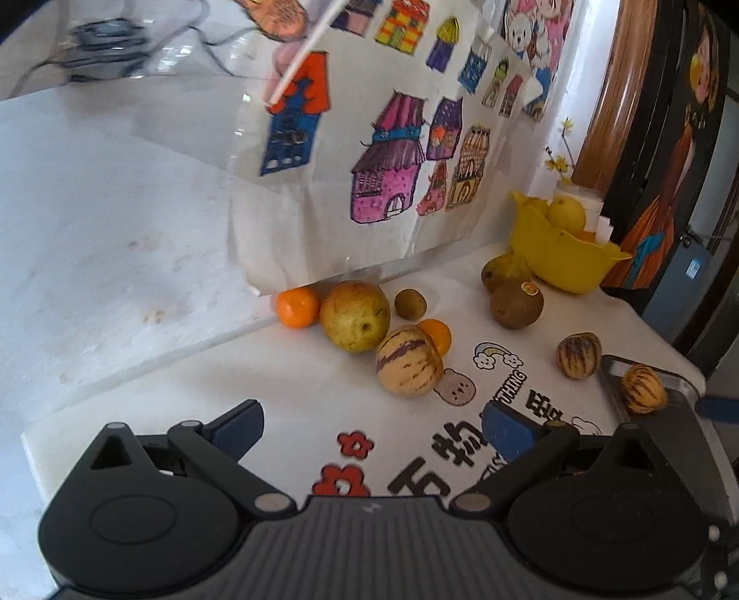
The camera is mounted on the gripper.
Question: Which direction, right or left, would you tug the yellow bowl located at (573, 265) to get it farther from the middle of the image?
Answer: right

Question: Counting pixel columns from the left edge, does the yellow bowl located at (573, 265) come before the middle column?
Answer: no

